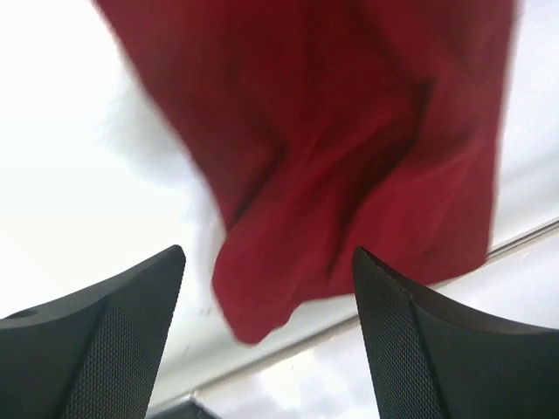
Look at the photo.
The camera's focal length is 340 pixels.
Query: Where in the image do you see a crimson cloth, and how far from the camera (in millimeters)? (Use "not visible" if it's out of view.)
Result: column 332, row 158, 193 millimetres
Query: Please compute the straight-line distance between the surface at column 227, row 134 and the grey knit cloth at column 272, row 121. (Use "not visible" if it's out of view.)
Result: not visible
